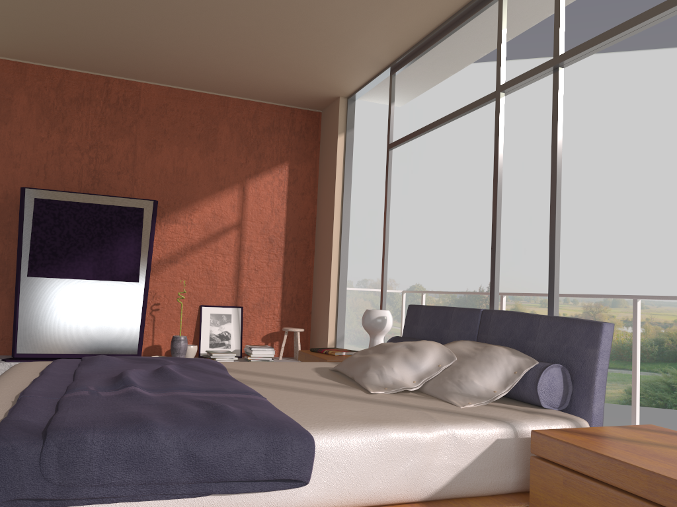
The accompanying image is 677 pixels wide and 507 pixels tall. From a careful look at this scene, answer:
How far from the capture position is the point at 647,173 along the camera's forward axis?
20.8 meters

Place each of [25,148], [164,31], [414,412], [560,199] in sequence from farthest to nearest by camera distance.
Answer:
[25,148]
[164,31]
[560,199]
[414,412]

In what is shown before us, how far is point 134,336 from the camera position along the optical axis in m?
5.59

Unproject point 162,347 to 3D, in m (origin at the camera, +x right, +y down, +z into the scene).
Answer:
(-1.84, 0.99, 6.14)

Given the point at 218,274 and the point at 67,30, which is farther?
the point at 218,274

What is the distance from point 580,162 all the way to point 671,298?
1970 cm

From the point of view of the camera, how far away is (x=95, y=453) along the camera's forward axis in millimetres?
1573

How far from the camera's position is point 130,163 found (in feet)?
20.0

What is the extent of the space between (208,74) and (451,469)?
16.3 ft

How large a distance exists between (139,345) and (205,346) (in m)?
0.79

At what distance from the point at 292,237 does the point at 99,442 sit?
5.17 m

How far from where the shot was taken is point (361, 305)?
23.6 metres

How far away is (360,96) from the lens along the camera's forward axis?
6.28 metres

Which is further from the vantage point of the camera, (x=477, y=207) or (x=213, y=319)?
(x=477, y=207)

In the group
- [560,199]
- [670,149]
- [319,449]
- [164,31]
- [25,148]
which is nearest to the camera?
[319,449]

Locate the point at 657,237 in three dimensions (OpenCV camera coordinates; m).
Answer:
(11.16, -0.57, 20.51)

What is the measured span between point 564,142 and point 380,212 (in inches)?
291

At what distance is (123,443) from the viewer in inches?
63.1

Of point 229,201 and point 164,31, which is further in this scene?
point 229,201

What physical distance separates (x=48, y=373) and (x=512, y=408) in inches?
78.9

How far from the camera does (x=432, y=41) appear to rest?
483 cm

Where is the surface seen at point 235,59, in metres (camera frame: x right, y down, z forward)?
(-0.97, -1.82, 5.49)

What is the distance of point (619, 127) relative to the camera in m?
21.2
